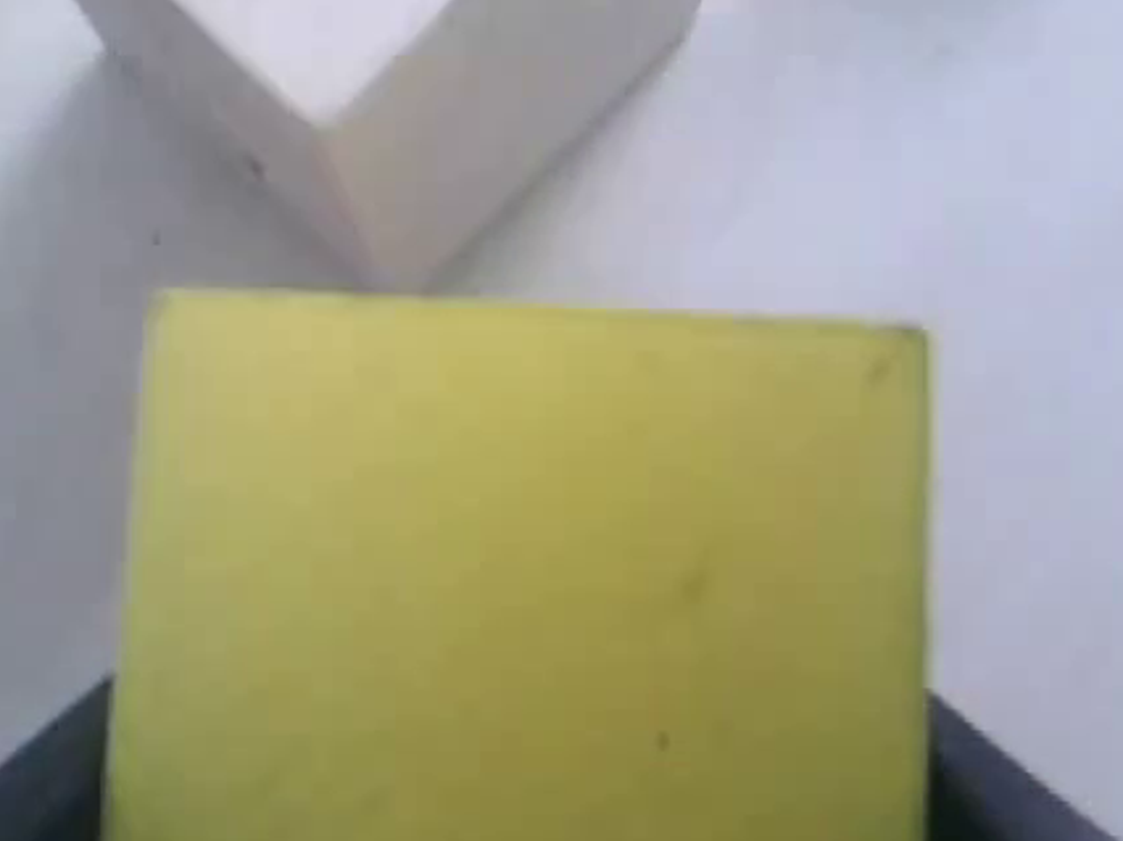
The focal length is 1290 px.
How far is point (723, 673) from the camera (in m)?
0.083
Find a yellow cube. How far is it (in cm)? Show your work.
Location: (518, 760)
Edge pixels: (117, 699), (923, 720)
Apparent span = sqrt((923 - 117)^2 + (720 - 699)^2) = 806 px
Actual span ≈ 5.2 cm
Distance = focal length * actual span / apparent span = 1290 * 5.2 / 806 = 8.3 cm
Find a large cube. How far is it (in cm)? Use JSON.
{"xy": [396, 22], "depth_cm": 16.0}
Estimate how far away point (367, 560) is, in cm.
8.4
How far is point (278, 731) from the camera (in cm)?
8.2
